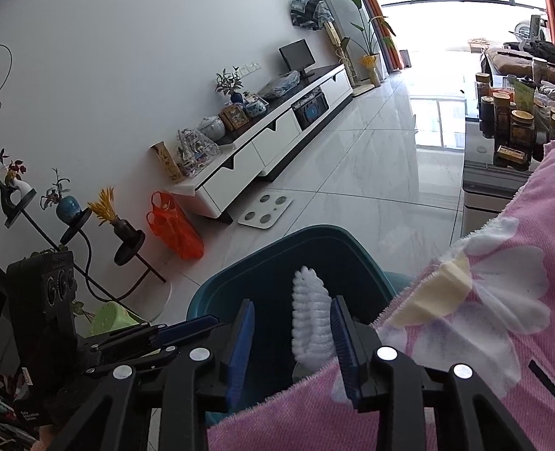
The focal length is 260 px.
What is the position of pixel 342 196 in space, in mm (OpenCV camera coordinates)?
(321, -147, 1262)

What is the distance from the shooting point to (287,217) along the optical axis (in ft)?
4.303

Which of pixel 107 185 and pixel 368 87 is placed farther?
pixel 368 87

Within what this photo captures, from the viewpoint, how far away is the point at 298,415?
100mm

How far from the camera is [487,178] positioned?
0.507m

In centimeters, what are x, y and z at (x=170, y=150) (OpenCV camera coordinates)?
(-64.3, -45.3, 142.9)

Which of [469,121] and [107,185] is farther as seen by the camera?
[107,185]

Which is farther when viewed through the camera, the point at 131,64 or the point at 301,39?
the point at 301,39

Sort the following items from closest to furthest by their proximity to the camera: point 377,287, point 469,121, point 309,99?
point 377,287, point 469,121, point 309,99

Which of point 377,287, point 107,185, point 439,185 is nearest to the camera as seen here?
point 377,287

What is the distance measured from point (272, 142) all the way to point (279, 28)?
127.4 centimetres

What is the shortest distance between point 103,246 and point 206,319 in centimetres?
137.8

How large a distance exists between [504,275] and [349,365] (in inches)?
4.04

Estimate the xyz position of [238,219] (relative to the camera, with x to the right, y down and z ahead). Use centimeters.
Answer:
(-22.1, -3.2, 147.7)

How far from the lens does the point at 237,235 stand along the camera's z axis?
1.372 metres

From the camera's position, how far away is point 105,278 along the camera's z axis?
1.220 m

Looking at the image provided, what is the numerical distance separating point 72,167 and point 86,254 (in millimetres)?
471

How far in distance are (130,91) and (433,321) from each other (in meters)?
1.628

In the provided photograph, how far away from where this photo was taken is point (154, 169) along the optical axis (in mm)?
1376

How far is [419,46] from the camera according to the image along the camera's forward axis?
264.1 cm

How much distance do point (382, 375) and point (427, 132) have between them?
5.718ft

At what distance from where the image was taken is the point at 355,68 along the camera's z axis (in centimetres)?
234.3

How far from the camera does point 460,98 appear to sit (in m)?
1.556
